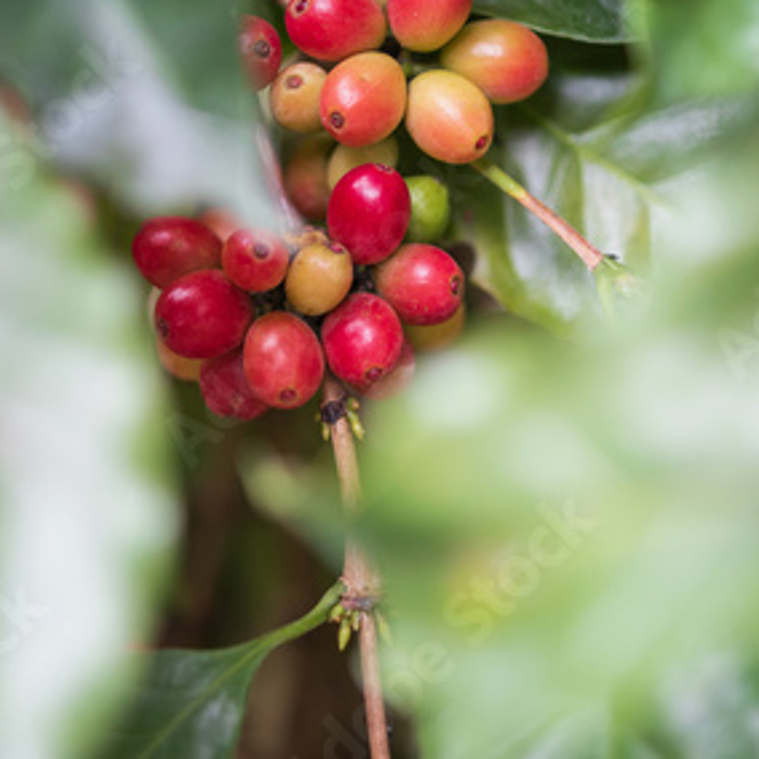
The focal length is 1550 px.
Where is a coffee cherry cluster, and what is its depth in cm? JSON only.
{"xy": [300, 300], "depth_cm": 21.2}
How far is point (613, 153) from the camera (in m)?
0.225
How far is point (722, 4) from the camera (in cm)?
18.0
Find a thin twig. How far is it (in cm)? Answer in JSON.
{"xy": [543, 215], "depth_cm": 21.0}
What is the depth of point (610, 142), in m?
0.225
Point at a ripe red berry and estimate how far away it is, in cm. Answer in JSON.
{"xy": [498, 60], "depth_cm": 21.3}
